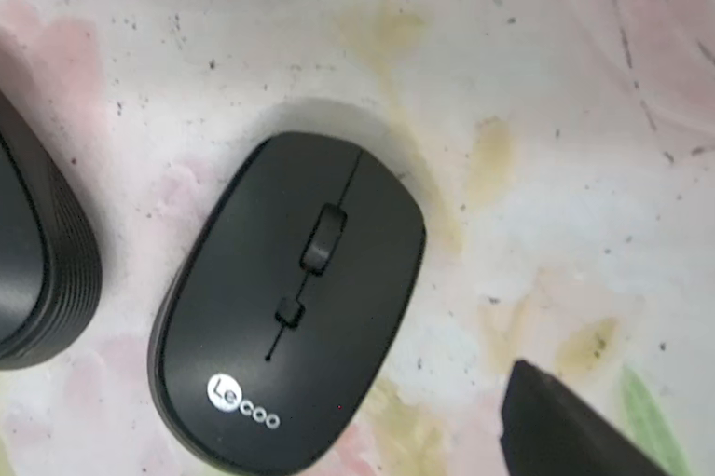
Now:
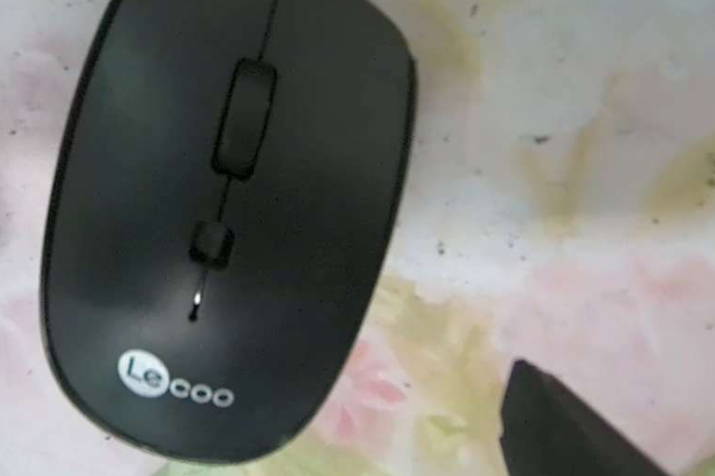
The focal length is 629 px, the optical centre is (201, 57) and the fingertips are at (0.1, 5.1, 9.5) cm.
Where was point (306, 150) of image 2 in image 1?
[354, 269]
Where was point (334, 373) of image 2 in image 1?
[344, 424]
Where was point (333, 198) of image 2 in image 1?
[366, 302]
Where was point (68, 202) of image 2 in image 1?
[198, 266]
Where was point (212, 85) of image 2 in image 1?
[307, 214]
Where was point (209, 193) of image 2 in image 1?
[294, 280]
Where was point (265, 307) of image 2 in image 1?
[314, 363]
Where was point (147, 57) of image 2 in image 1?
[269, 187]
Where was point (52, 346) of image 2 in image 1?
[161, 362]
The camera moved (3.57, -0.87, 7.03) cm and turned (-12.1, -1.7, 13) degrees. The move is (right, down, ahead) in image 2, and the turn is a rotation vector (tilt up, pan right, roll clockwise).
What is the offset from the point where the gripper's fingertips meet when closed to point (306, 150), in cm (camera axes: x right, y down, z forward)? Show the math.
In image 1: (354, 269)
Lens distortion: small
Corrected for the turn = (354, 269) rotated by (12.1, 1.7, -13) degrees = (395, 91)
Disparity in x = 395 - 306 = 89 px
Pixels from centre = 395 - 201 = 194 px
Depth = (focal length * move right - pixels from centre * move ahead) / disparity = (629 * 3.57 - 194 * 7.03) / 89 = (2245.53 - 1363.82) / 89 = 881.71 / 89 = 9.9 cm
Right of the camera = (x - centre x) * depth / focal length = (306 - 201) * 9.9 / 629 = 1.7 cm
Down from the camera = (y - centre y) * depth / focal length = (150 - 57) * 9.9 / 629 = 1.5 cm
From the fingertips = (right, down, depth) - fingertips = (1.7, 1.5, 9.9) - (0.1, 5.1, 9.5) = (1.6, -3.6, 0.4) cm
Between the fingers? no
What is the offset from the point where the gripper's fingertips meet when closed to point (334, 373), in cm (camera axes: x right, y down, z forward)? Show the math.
In image 1: (344, 424)
Lens distortion: small, but non-square pixels can throw off triangulation
Estimated depth ~ 11.2 cm
Right of the camera ~ 2.4 cm
Down from the camera ~ 5.3 cm
From the fingertips = (right, down, depth) - fingertips = (2.4, 5.3, 11.2) - (0.1, 5.1, 9.5) = (2.3, 0.2, 1.7) cm
Between the fingers? maybe
